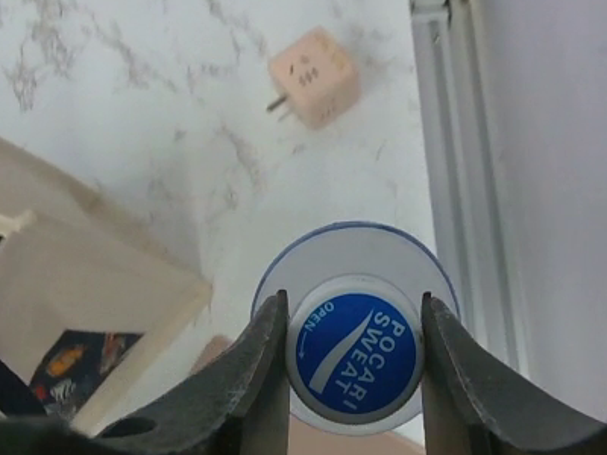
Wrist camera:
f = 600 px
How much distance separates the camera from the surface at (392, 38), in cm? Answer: Looks like 55.3 cm.
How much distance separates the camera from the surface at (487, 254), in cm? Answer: Approximately 53.1 cm.
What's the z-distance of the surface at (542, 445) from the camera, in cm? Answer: I'd say 5.9 cm.
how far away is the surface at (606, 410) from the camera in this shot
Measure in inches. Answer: Roughly 13.6 in.
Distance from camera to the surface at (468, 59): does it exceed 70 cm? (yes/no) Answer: no
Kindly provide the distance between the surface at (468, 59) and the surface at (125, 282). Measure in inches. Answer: About 15.2 in.
